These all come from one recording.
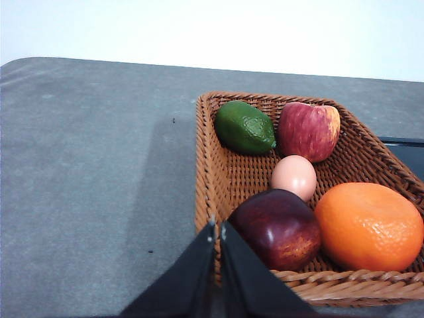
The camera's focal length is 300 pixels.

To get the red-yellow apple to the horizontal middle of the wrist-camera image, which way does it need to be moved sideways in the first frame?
Left

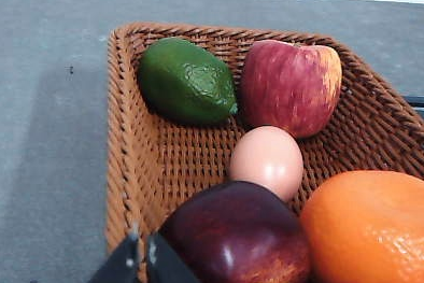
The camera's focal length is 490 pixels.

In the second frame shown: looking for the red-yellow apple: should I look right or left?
Right

